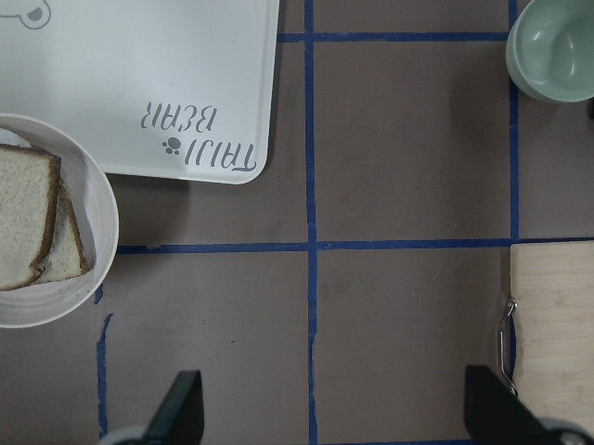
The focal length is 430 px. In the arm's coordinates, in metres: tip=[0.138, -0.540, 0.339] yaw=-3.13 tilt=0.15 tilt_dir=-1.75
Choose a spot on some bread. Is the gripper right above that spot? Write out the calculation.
Bread: pixel (30, 171)
Spot straight below the gripper: (303, 282)
Error right in the picture ~ -0.253 m
Error up in the picture ~ 0.120 m
Picture right, in the arm's axes = (cos(yaw), sin(yaw)) = (cos(-3.13), sin(-3.13)) = (-1.000, -0.012)
Picture up, in the arm's axes = (-sin(yaw), cos(yaw)) = (0.012, -1.000)
Move = error right * picture right + error up * picture up = -0.253 * (-1.000, -0.012) + 0.120 * (0.012, -1.000) = (0.254, -0.117) m
Goal = tip + move = (0.138, -0.540) + (0.254, -0.117) = (0.392, -0.657) m
Distance to move = sqrt(0.254**2 + (-0.117)**2) = 0.280 m
Lined up (within 0.02 m)? 0.280 >= 0.02, so no
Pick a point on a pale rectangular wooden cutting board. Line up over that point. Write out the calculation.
Pale rectangular wooden cutting board: pixel (551, 273)
Spot straight below the gripper: (303, 282)
Error right in the picture ~ 0.282 m
Error up in the picture ~ 0.005 m
Picture right, in the arm's axes = (cos(yaw), sin(yaw)) = (cos(-3.13), sin(-3.13)) = (-1.000, -0.012)
Picture up, in the arm's axes = (-sin(yaw), cos(yaw)) = (0.012, -1.000)
Move = error right * picture right + error up * picture up = 0.282 * (-1.000, -0.012) + 0.005 * (0.012, -1.000) = (-0.282, -0.008) m
Goal = tip + move = (0.138, -0.540) + (-0.282, -0.008) = (-0.144, -0.548) m
Distance to move = sqrt((-0.282)**2 + (-0.008)**2) = 0.282 m
Already lined up (within 0.02 m)? 0.282 >= 0.02, so no
